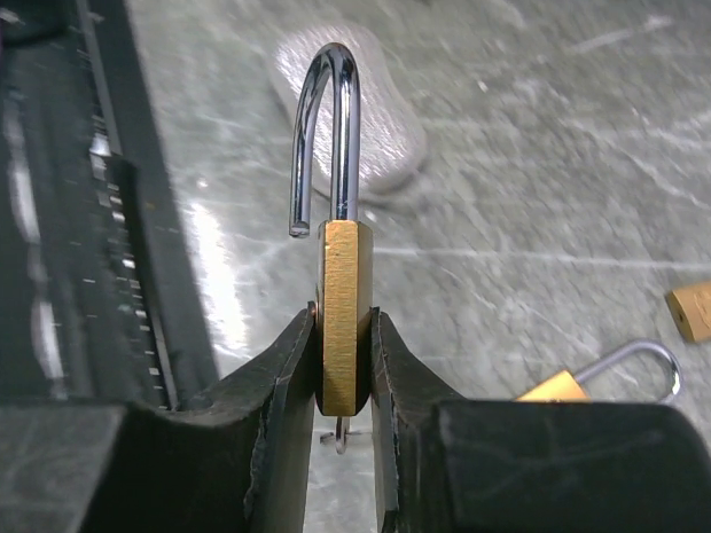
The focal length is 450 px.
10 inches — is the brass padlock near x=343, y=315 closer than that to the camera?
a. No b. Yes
b
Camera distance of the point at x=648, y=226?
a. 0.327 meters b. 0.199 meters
a
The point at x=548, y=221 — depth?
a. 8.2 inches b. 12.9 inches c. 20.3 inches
b
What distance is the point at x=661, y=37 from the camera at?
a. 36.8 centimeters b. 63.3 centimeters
a
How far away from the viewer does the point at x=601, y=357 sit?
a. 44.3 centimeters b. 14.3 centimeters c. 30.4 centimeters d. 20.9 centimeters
c
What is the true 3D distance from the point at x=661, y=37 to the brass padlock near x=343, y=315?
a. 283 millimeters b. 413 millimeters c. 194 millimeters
b
